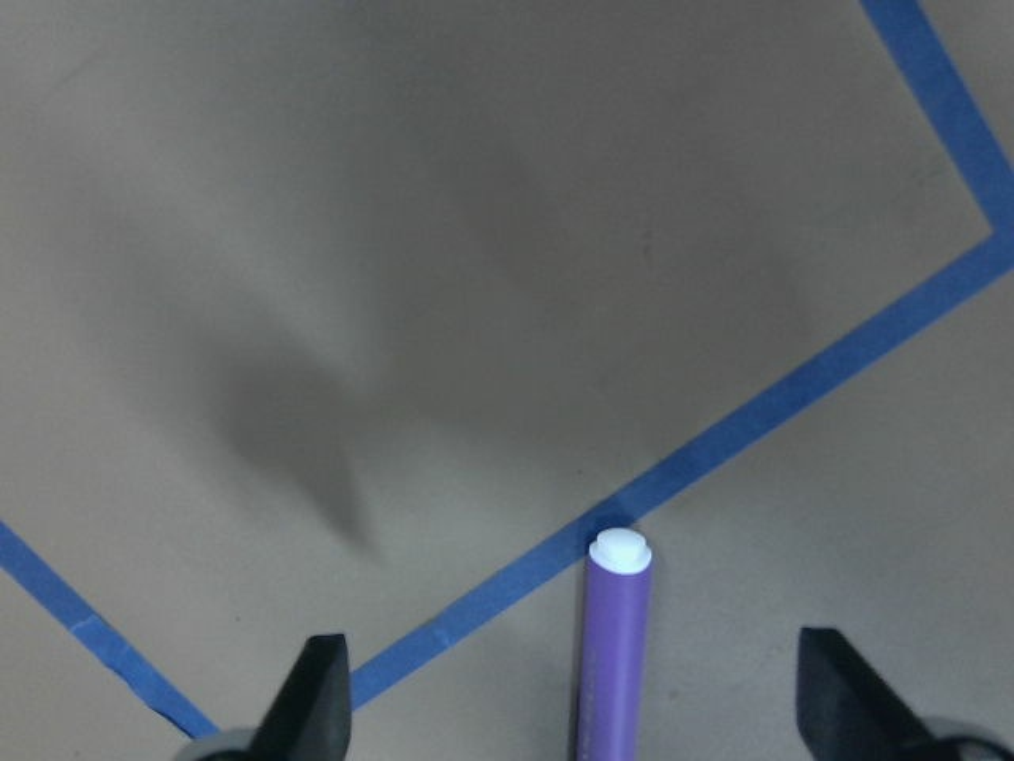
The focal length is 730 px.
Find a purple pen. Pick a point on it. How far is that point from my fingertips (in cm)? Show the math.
Where the fingertips would meet: at (568, 647), depth ~ 16.0 cm
Purple pen: at (618, 585), depth ~ 17.6 cm
Forward = object depth - fingertip depth = 17.6 - 16.0 = 1.6 cm
Right of the fingertips ~ 1.3 cm
Down from the fingertips ~ -0.9 cm
Total distance = sqrt(forward**2 + right**2 + down**2) = sqrt(1.6**2 + 1.3**2 + (-0.9)**2) = 2.2 cm
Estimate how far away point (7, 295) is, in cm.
16.7
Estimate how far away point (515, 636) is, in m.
0.193
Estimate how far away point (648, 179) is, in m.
0.162
